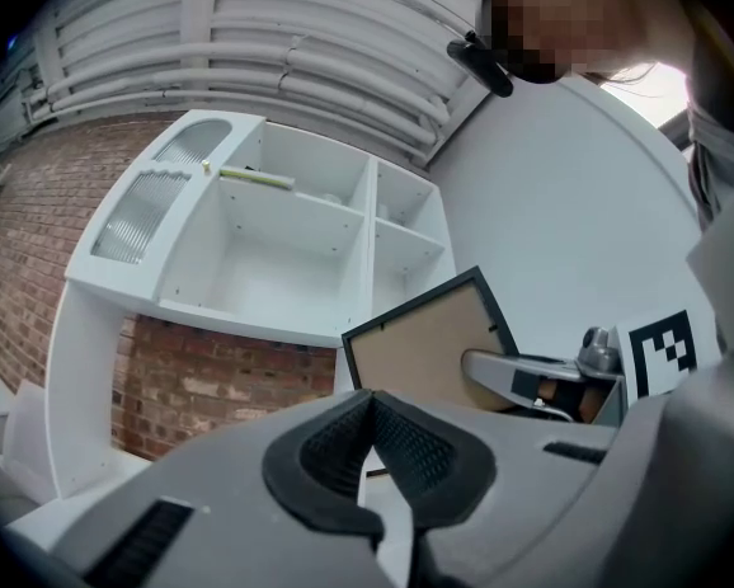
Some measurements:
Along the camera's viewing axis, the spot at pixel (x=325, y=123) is 102 centimeters out.
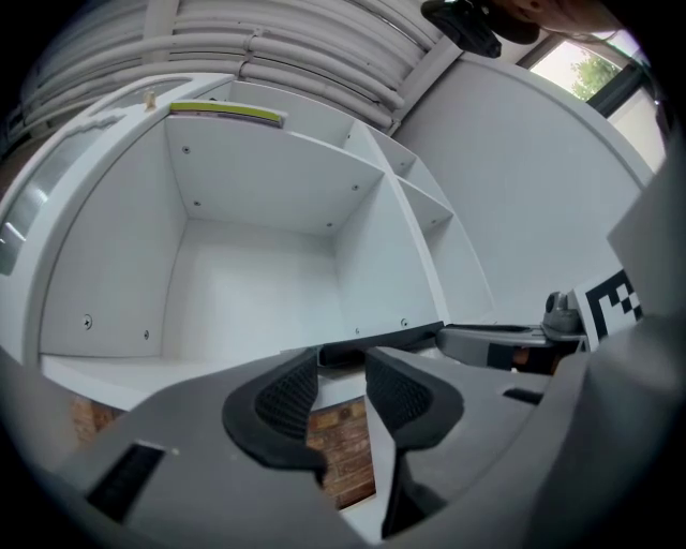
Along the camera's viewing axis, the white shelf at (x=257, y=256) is 35 centimeters out.
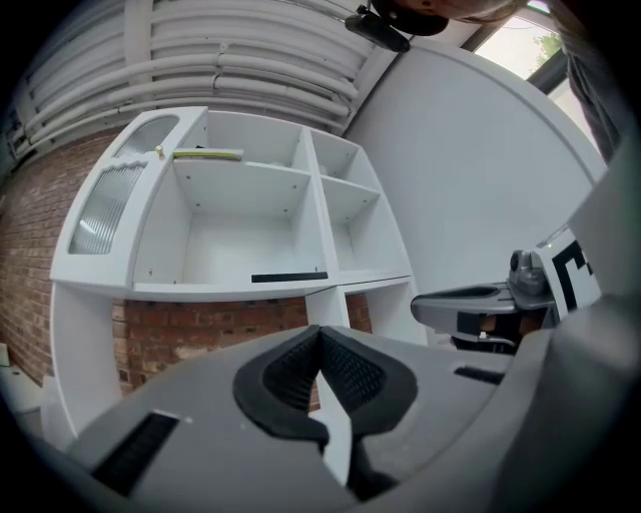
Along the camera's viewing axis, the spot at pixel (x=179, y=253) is 36 centimeters out.
